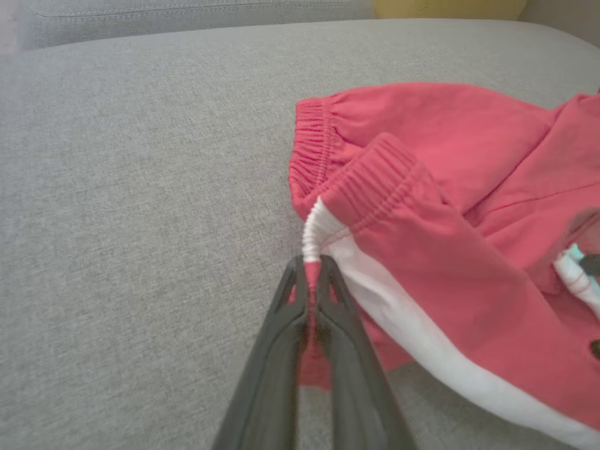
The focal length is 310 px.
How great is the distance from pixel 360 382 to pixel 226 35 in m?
0.335

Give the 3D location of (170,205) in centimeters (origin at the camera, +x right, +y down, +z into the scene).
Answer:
(-6.7, -1.0, 16.1)

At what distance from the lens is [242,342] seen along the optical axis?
127 mm

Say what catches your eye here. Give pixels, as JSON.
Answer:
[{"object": "grey back cushion", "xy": [193, 12]}]

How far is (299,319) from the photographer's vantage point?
7.7cm

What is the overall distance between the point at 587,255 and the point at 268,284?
0.153 meters

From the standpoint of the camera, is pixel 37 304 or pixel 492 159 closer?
pixel 37 304

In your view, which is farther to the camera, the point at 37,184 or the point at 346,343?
the point at 37,184

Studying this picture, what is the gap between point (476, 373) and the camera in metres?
0.106

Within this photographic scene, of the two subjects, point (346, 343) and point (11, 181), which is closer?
point (346, 343)

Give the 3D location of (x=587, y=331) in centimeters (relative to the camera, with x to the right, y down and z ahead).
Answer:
(13.0, 4.8, 12.6)

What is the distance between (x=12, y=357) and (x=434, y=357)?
0.159m

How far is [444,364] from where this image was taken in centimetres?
10.4

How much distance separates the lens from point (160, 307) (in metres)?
0.131

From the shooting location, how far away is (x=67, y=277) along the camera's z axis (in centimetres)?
13.4

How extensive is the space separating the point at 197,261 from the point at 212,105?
4.77 inches

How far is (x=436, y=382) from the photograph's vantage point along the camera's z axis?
0.129m

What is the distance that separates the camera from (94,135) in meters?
0.185
